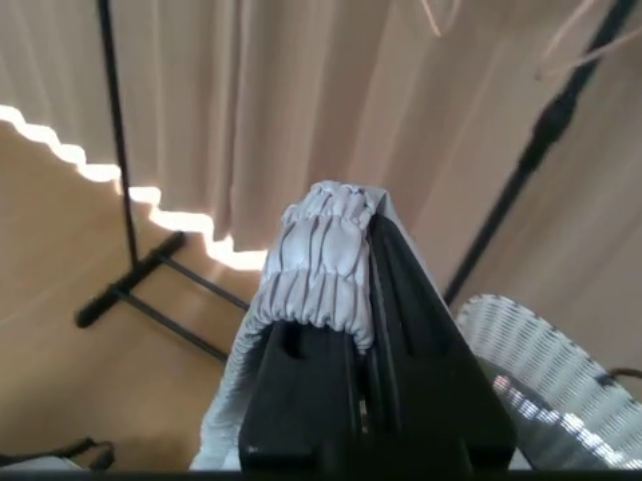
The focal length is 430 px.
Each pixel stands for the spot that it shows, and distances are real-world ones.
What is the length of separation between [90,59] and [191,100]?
328mm

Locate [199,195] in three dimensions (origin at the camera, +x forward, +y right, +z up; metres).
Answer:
(1.221, -0.337, 0.125)

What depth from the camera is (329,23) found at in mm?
795

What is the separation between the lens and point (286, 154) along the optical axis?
1.012 meters

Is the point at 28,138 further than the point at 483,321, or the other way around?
the point at 28,138

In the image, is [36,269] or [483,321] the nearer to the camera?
[483,321]

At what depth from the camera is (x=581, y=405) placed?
2.412 ft

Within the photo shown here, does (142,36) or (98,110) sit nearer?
(142,36)

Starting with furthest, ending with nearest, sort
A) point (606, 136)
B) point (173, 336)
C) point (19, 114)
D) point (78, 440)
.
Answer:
point (19, 114) → point (173, 336) → point (78, 440) → point (606, 136)

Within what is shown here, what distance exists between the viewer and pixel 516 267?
0.933 meters

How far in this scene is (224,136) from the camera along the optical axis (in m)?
1.056

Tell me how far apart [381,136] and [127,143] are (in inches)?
29.57

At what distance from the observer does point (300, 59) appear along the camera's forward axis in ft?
2.817

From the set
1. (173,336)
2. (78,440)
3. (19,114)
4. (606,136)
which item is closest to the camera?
(606,136)

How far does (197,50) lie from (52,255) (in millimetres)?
756

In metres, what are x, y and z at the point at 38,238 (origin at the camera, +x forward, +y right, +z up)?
(1.286, -0.844, 0.005)

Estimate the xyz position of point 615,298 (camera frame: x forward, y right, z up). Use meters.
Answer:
(0.882, 0.603, -0.119)

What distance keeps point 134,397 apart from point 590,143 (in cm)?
108.0

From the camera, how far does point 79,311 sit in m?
1.131

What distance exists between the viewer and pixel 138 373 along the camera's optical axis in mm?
1058

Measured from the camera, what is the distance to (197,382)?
1066mm

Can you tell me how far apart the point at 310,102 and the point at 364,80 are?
12.6 centimetres

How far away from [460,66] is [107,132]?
101.0 cm
